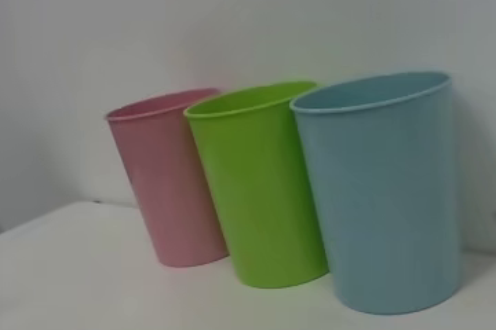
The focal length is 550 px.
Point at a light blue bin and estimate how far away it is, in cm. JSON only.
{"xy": [382, 172], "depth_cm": 50.3}
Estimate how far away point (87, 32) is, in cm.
92.5
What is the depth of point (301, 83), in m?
0.685
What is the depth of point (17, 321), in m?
0.726
